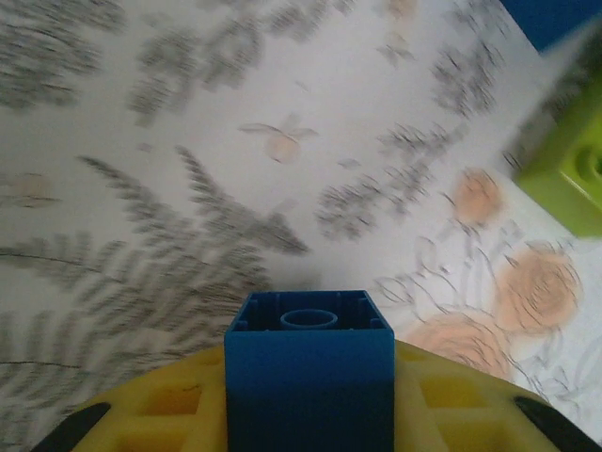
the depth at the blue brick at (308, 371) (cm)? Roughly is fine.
7 cm
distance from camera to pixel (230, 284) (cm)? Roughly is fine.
11 cm
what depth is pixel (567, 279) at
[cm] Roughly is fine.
12 cm
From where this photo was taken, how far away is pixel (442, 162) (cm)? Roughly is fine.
12 cm
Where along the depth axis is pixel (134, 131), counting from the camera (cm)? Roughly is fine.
11 cm
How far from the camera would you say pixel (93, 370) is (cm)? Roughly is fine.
10 cm
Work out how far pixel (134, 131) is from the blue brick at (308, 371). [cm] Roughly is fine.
9 cm
